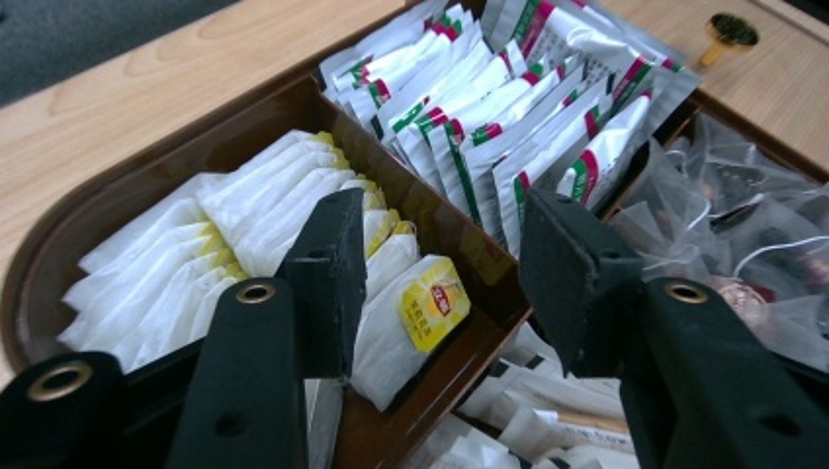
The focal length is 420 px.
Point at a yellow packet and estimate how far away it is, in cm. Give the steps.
Position in the image: (433, 307)
Edge pixels: (407, 330), (459, 279)
Apparent size = sqrt((459 - 407)^2 + (330 - 279)^2) = 73 px
Physical size: about 3.0 cm
Depth = focal length * physical size / apparent size = 420 * 3.0 / 73 = 17.3 cm
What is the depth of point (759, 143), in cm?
18.3
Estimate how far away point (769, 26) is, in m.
0.340
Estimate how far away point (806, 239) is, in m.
0.157
